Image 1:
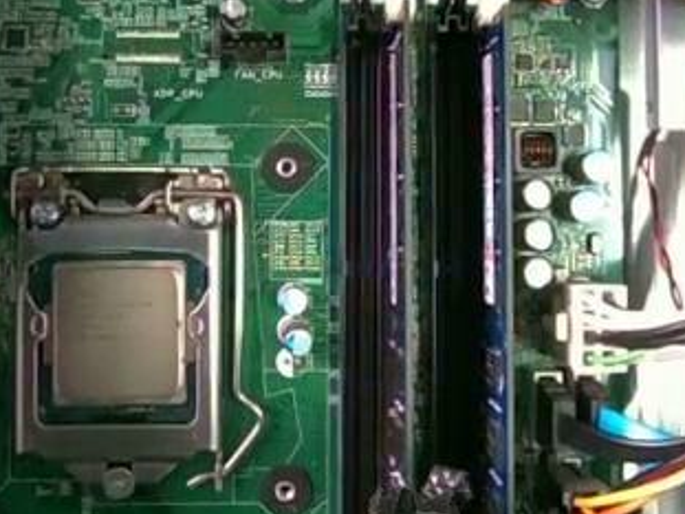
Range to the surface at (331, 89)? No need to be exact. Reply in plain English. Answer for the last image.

The scene depth at the surface at (331, 89) is 21 centimetres.

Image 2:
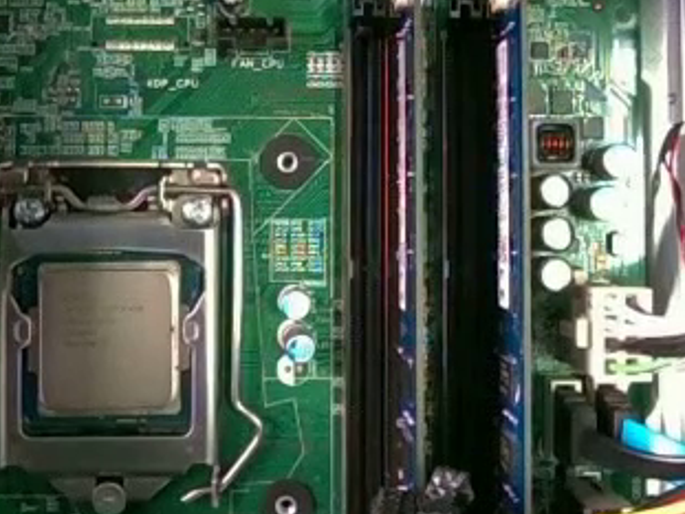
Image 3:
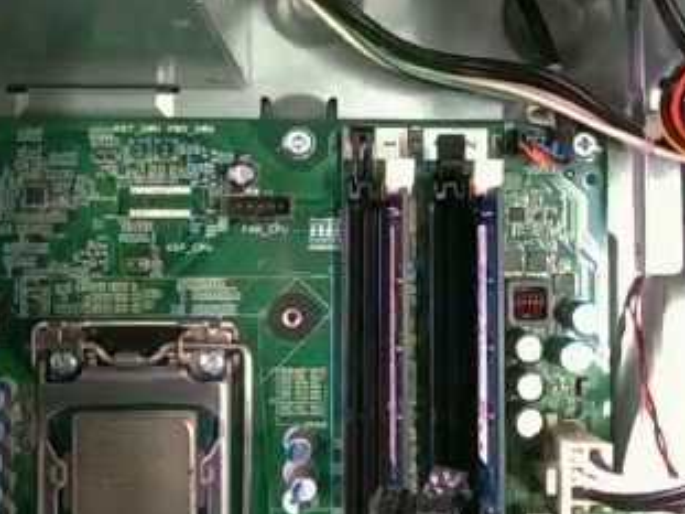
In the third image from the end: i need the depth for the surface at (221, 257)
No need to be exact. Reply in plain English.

The distance between the lens and the surface at (221, 257) is 20 centimetres.

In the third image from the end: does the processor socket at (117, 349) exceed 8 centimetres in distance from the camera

Yes.

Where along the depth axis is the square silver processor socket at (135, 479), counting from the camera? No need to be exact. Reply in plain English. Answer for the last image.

The square silver processor socket at (135, 479) is at a depth of 21 centimetres.

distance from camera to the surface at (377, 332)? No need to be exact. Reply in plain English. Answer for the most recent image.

Relative to the camera, the surface at (377, 332) sits at a depth of 22 centimetres.

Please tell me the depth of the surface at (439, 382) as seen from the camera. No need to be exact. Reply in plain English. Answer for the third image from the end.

The surface at (439, 382) sits 21 centimetres from the camera.

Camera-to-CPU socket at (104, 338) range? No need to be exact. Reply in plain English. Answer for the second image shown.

The distance between the lens and the CPU socket at (104, 338) is 19 centimetres.

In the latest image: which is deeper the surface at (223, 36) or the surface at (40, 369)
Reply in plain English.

Between the surface at (223, 36) and the surface at (40, 369), the one lying at greater depth is the surface at (40, 369).

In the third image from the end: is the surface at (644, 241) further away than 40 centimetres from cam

No.

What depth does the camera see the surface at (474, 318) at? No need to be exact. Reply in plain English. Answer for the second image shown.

The surface at (474, 318) sits 19 centimetres from the camera.

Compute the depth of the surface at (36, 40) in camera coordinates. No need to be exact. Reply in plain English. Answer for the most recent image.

The surface at (36, 40) sits 17 centimetres from the camera.

